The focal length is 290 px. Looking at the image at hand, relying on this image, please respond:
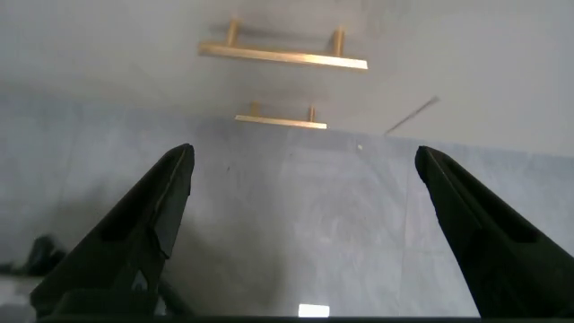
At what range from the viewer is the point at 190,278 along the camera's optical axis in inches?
24.74

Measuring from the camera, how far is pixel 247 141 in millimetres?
664

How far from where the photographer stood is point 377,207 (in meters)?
0.65

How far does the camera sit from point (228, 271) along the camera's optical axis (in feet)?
2.07

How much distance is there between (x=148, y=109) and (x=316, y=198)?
0.43 m

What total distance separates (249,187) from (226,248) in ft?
0.46

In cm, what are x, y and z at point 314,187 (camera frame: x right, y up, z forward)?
(6.3, -5.9, 65.0)

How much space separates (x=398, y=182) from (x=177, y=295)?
0.54 metres

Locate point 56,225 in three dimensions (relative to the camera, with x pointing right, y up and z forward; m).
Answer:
(-0.509, -0.142, 0.644)

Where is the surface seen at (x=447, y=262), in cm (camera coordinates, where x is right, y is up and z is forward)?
(35.3, -22.0, 63.2)

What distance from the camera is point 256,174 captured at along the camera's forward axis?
65.4 centimetres

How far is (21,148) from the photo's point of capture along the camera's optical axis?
67.0cm

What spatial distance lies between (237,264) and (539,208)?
685 mm

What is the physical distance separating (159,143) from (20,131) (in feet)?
1.08

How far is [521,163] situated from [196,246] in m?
0.76

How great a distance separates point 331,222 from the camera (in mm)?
641

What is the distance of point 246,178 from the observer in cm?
65.2

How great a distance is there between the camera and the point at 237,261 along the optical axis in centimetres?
63.2
